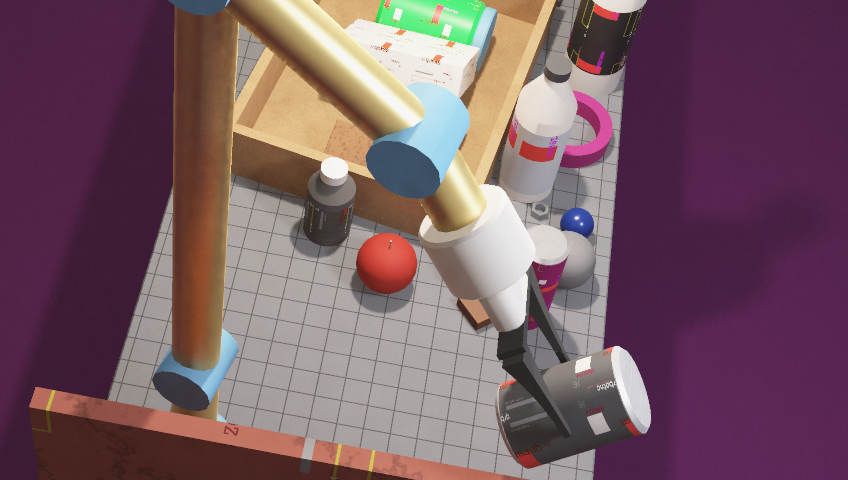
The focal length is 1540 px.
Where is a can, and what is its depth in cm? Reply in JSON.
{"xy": [585, 403], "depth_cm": 122.2}
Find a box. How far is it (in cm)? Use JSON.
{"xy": [418, 55], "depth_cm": 179.8}
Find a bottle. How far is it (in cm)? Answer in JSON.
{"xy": [538, 133], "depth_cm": 173.2}
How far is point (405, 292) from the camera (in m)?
1.731
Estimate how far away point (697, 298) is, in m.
2.730
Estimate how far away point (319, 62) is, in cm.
105.8
